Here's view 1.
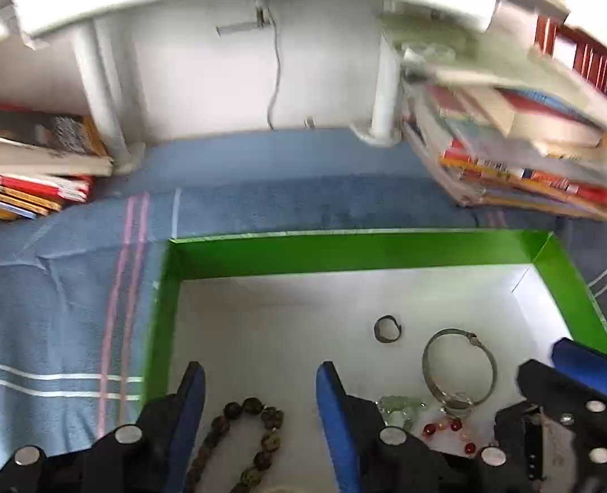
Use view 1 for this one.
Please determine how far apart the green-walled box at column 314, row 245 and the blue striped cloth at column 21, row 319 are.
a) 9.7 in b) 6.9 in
a
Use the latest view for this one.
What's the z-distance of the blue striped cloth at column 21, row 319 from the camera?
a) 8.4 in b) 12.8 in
a
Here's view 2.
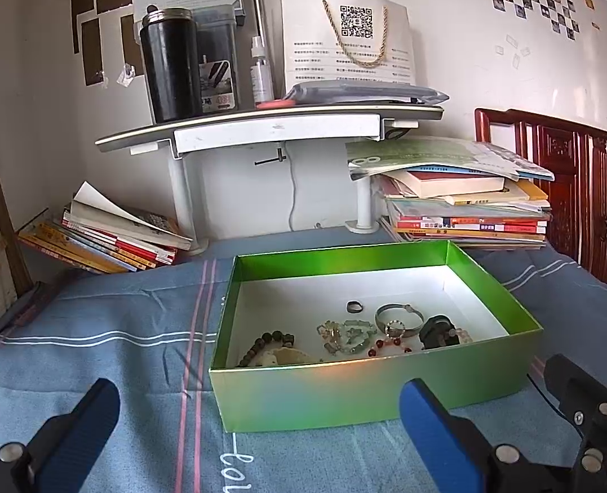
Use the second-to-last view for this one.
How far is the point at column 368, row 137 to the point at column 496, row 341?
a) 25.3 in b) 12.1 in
b
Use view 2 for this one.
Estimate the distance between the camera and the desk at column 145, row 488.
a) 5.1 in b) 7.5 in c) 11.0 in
b
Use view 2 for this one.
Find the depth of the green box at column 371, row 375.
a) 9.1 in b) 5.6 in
a
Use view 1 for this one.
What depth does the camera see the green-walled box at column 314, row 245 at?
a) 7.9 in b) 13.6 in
a
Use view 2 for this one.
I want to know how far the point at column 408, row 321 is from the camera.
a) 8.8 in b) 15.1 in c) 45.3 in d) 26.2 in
b
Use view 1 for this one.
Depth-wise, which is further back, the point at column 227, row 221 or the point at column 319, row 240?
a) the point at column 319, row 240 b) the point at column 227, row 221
b
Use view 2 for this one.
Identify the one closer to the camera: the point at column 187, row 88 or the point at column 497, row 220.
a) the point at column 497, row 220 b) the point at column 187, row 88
b
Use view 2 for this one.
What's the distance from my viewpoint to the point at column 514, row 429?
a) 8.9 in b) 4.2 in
a
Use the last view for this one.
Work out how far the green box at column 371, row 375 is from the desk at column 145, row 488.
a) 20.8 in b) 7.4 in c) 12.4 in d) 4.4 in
b
